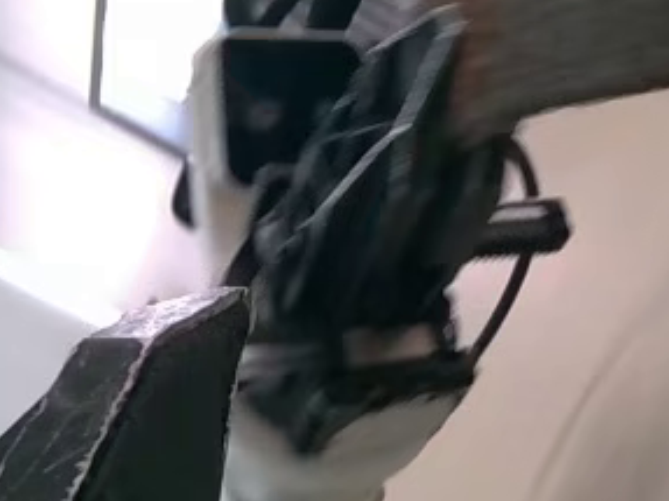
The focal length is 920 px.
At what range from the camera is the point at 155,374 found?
0.263 ft

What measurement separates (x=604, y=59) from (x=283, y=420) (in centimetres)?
12.7

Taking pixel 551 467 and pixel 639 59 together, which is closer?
pixel 639 59

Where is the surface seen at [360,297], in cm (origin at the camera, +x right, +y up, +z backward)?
(0.6, -1.0, -18.8)

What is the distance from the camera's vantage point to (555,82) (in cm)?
13.3

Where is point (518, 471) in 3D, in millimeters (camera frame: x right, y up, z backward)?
(82, -99, -403)

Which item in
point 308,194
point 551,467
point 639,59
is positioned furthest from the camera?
point 551,467

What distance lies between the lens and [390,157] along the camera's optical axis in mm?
160

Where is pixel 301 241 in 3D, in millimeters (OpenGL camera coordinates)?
(-6, 2, -186)

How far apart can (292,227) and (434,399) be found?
0.054 meters

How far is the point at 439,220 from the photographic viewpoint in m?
0.173

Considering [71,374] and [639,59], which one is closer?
[71,374]

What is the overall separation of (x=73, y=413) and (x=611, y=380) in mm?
323

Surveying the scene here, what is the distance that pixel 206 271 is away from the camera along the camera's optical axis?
0.805 feet

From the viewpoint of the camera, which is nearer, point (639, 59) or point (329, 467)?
point (639, 59)

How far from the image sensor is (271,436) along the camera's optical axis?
232 mm

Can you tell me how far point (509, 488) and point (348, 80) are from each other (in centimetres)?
23.1

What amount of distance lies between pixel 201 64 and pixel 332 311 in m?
0.083

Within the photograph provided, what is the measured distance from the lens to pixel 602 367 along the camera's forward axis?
38.0cm

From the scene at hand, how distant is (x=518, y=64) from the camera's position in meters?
0.138

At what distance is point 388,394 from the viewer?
20.3 cm

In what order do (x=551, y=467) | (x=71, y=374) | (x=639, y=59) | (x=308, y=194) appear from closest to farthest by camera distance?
(x=71, y=374), (x=639, y=59), (x=308, y=194), (x=551, y=467)

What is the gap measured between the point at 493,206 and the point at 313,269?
38mm
